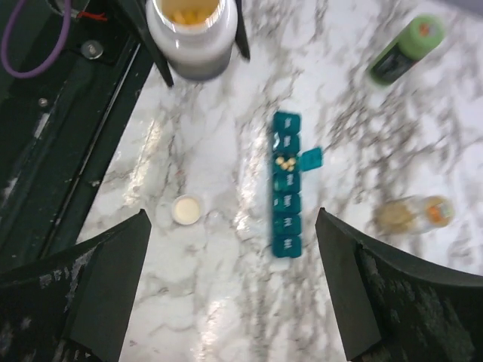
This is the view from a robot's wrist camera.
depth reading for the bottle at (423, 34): 39.2 centimeters
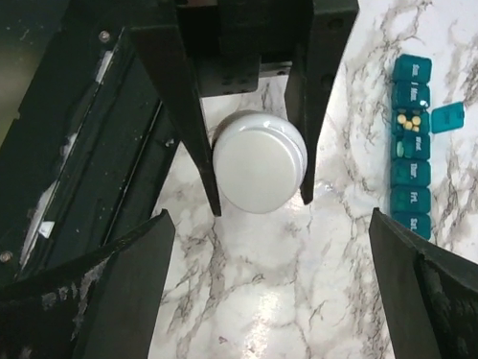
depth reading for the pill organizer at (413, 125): 42.8 centimeters
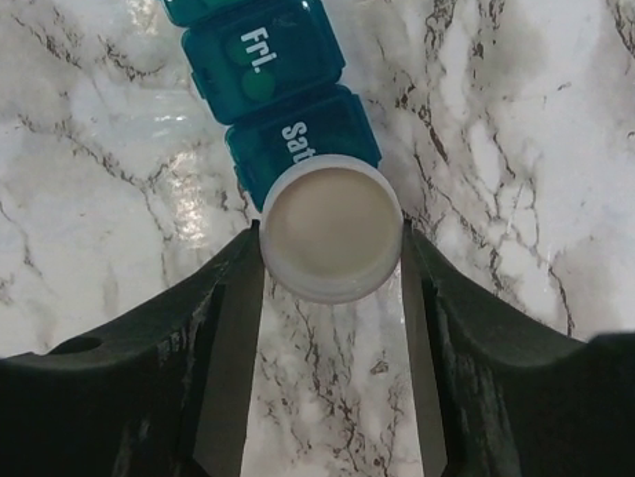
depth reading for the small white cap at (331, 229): 14.5 centimeters
